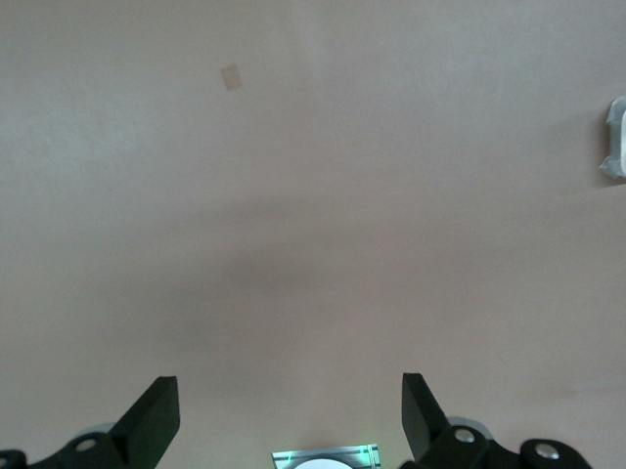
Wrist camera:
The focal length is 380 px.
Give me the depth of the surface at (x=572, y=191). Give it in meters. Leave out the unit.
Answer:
0.518
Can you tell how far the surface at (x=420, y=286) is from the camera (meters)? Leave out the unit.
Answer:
0.576
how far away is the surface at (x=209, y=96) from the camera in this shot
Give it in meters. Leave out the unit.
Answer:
0.517
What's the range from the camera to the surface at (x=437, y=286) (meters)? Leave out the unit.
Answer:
0.574
